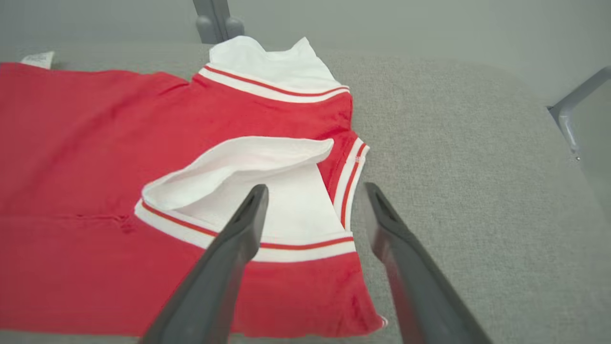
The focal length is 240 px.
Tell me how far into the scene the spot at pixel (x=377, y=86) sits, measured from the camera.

I'd estimate 275 millimeters.

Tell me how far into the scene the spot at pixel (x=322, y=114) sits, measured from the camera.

I'd estimate 230 millimeters.

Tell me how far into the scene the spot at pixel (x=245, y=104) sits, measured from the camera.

I'd estimate 237 millimeters.

